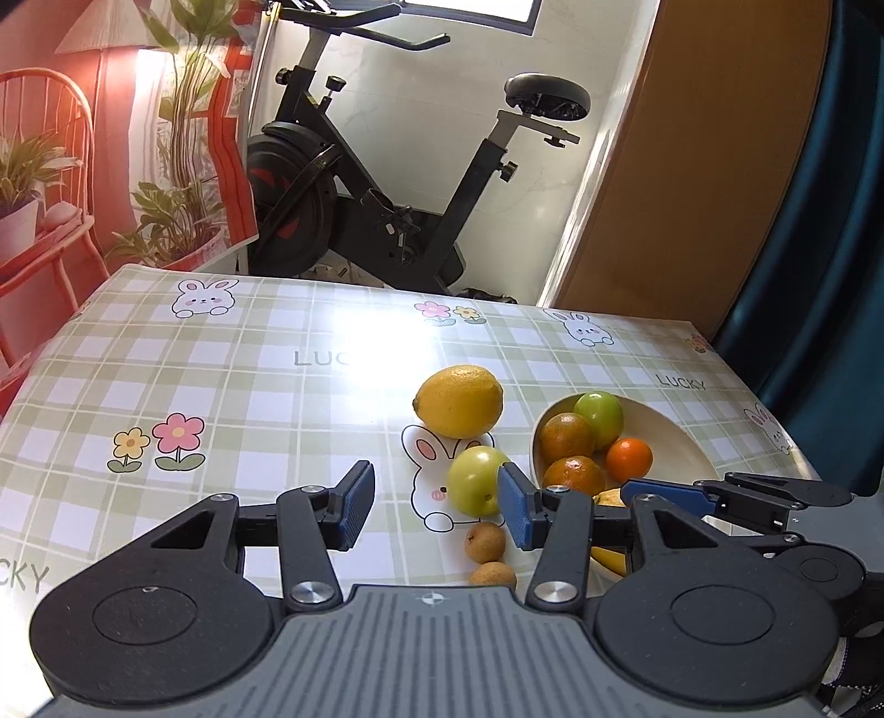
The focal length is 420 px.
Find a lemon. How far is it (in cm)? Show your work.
Pixel: (458, 402)
Edges: (413, 401), (502, 401)
Apparent size = 502 − 413 = 89 px
True size ≈ 6.3 cm
Distance from the camera = focal length × true size ÷ apparent size = 420 × 6.3 ÷ 89 = 29.7 cm
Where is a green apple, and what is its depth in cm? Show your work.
Pixel: (471, 489)
Edges: (469, 515), (482, 446)
Apparent size = √((482 − 469)² + (515 − 446)²) = 70 px
True size ≈ 4.4 cm
Distance from the camera = focal length × true size ÷ apparent size = 420 × 4.4 ÷ 70 = 26.4 cm
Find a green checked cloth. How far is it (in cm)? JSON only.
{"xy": [182, 387], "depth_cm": 28.6}
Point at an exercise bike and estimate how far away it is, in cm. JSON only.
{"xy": [296, 160], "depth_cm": 97.7}
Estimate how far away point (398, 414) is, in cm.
32.0
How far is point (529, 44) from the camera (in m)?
0.878
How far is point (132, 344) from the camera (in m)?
0.305
